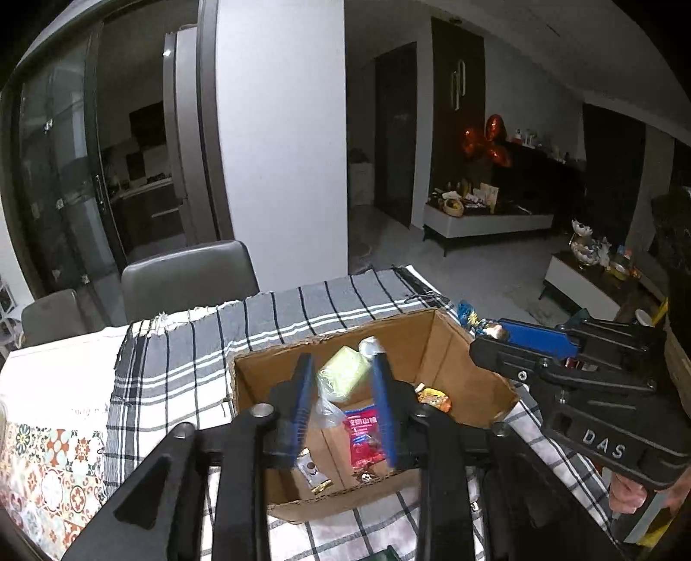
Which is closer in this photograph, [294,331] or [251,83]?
[294,331]

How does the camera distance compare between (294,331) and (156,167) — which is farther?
(156,167)

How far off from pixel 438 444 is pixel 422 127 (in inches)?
105.72

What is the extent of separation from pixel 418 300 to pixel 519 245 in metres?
2.764

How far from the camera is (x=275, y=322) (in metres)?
0.509

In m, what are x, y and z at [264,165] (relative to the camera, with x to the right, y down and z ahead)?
(-0.360, -0.587, 1.084)

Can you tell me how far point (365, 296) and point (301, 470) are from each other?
0.381 m

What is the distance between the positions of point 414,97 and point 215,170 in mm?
2114

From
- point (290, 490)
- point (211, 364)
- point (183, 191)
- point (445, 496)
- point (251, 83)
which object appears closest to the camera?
point (445, 496)

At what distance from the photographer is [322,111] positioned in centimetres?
101.7

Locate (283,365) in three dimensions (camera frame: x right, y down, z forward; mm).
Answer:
(-60, 73, 257)

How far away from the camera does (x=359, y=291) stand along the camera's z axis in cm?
58.5

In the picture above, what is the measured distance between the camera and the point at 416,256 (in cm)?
224.9

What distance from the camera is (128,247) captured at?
247.5 centimetres

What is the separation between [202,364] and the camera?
411 mm

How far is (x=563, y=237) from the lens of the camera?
9.321 feet

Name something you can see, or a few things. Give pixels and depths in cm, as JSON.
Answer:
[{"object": "green snack", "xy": [343, 373], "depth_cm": 12.2}]

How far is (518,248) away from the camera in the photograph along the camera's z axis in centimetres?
245.9
